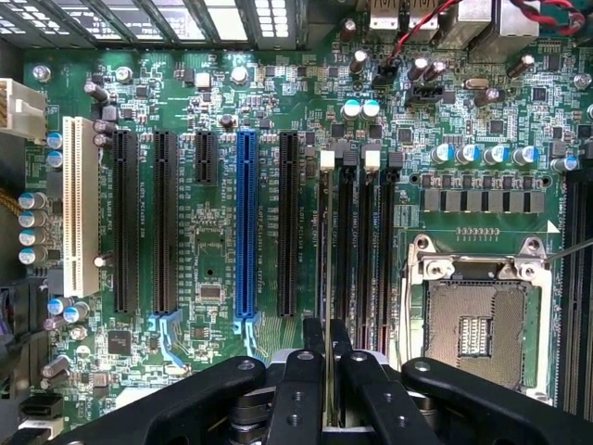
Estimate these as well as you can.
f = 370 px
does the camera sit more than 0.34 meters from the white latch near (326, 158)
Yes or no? no
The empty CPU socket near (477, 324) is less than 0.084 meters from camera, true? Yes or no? no
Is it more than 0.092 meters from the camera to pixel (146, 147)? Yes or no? yes
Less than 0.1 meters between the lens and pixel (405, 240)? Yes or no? no
